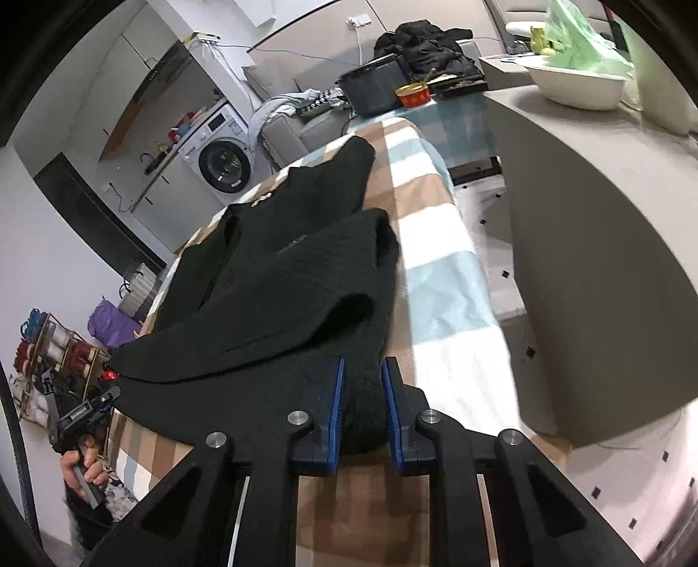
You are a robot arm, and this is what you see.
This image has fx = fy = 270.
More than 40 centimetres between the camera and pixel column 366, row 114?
yes
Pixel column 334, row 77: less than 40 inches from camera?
no
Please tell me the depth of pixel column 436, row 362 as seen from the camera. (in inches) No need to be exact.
approx. 6 inches
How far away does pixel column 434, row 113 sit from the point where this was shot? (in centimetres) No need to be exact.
approx. 82 centimetres
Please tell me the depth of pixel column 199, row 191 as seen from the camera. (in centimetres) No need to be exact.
approx. 228 centimetres
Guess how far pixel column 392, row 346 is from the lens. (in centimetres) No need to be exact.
approx. 17 centimetres
